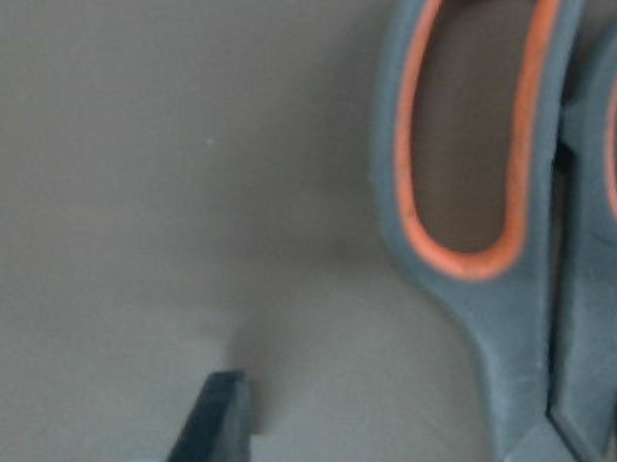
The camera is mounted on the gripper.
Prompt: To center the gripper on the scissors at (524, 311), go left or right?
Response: right

